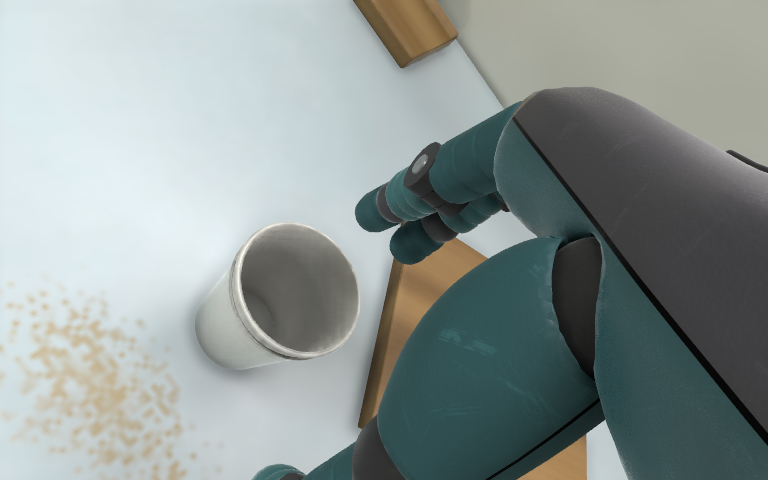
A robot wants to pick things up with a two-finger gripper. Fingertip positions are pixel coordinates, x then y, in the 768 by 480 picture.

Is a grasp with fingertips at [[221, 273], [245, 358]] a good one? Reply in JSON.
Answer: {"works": false, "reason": "too_narrow"}

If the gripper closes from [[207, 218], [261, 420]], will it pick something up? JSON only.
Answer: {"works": true}

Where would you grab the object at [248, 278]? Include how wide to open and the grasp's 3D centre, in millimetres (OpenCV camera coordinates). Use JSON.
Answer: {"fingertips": [[216, 230], [313, 388]], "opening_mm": 77, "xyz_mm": [-49, 29, 243]}

